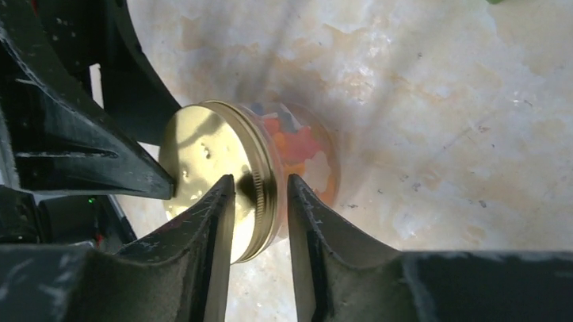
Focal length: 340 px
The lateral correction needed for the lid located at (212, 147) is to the left.
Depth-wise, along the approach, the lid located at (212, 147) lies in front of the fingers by 2 centimetres.
